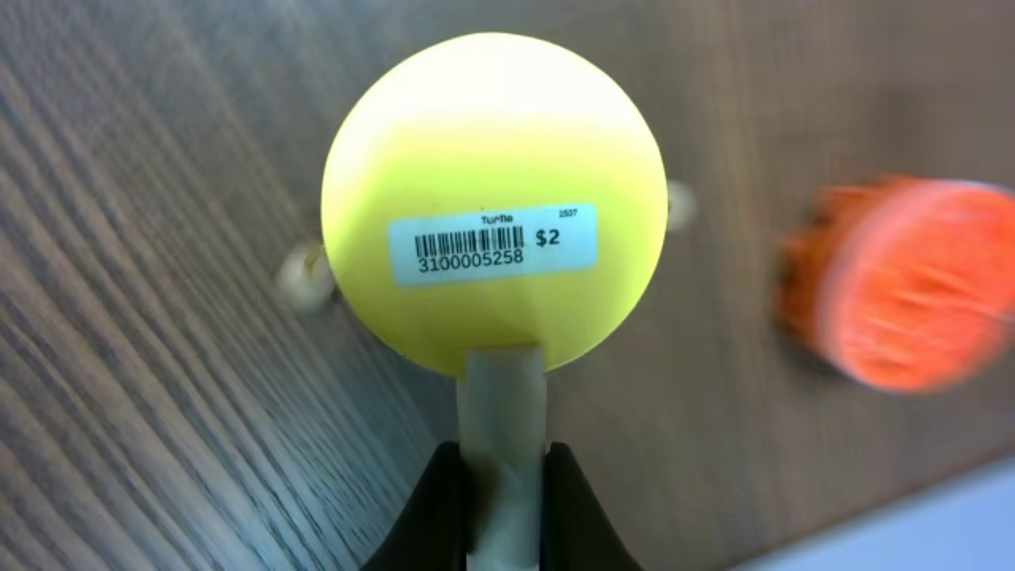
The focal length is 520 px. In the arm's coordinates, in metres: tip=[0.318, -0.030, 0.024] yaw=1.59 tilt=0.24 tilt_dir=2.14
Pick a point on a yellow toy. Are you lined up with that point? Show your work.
Yellow toy: at (494, 151)
Spot straight below the gripper: (503, 468)
Offset right in the image ≈ -0.002 m
Offset up in the image ≈ 0.057 m
Image right, in the arm's axes = (cos(yaw), sin(yaw)) = (cos(1.59), sin(1.59)) = (-0.019, 1.000)
Image up, in the arm's axes = (-sin(yaw), cos(yaw)) = (-1.000, -0.019)
Move = offset right · image right + offset up · image up = -0.002 · (-0.019, 1.000) + 0.057 · (-1.000, -0.019) = (-0.057, -0.003) m
New position = tip + move = (0.318, -0.030) + (-0.057, -0.003) = (0.261, -0.033) m
Length of the move = √((-0.057)² + (-0.003)²) = 0.057 m
Lined up (within 0.02 m)? 0.057 ≥ 0.02, so no
